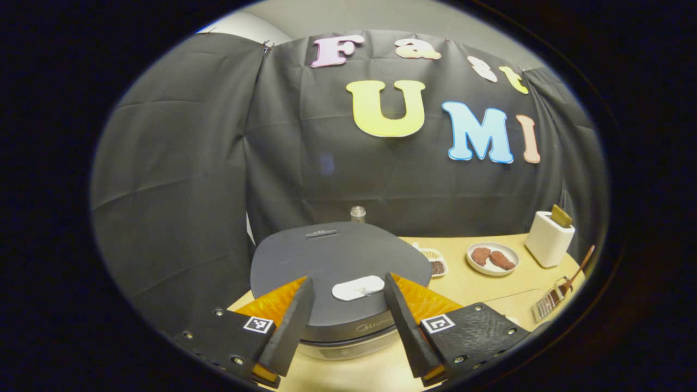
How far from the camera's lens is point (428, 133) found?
634mm

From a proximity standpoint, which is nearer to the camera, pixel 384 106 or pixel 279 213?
pixel 384 106

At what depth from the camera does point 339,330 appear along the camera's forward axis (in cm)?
11.4

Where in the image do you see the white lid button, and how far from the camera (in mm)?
[358,287], 157 mm

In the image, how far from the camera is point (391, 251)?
0.727 ft

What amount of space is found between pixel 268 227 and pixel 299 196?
285 millimetres

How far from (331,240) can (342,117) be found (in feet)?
2.06

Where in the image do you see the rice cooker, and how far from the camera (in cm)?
(326,253), 22.4 cm

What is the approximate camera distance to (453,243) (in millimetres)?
563

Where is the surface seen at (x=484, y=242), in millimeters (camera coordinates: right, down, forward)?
(543, 198, 520)

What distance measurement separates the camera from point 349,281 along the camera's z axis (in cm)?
16.9

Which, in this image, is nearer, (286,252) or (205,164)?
(286,252)

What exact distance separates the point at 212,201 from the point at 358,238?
0.70 metres

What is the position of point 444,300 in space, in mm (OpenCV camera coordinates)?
(68, 83, 89)

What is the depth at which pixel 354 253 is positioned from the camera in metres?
0.22

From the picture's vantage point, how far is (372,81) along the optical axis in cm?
61.8

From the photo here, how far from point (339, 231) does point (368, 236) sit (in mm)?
51

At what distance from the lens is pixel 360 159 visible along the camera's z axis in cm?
70.5
